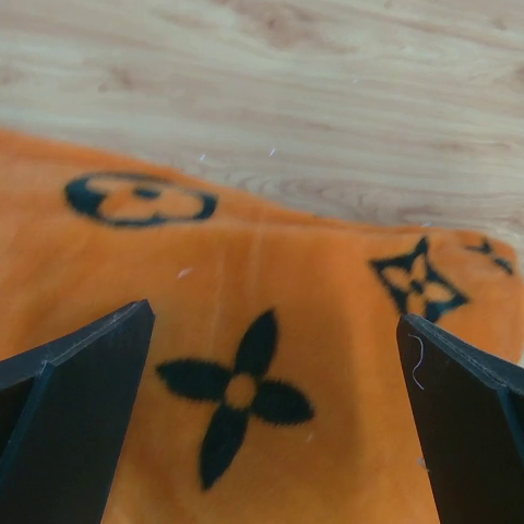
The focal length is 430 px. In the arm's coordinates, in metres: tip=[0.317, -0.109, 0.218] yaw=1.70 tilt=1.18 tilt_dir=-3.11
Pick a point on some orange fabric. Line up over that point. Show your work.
Orange fabric: pixel (280, 281)
Where the gripper would land: (265, 323)
Error right in the image ≈ 0.005 m
Error up in the image ≈ 0.017 m
Image right, in the arm's axes = (cos(yaw), sin(yaw)) = (cos(1.70), sin(1.70)) = (-0.129, 0.992)
Image up, in the arm's axes = (-sin(yaw), cos(yaw)) = (-0.992, -0.129)
Move = error right * image right + error up * image up = 0.005 * (-0.129, 0.992) + 0.017 * (-0.992, -0.129) = (-0.018, 0.003) m
New position = tip + move = (0.317, -0.109) + (-0.018, 0.003) = (0.299, -0.106) m
Distance to move = sqrt((-0.018)^2 + 0.003^2) = 0.018 m
Lined up already (within 0.02 m)? 0.018 < 0.02, so yes
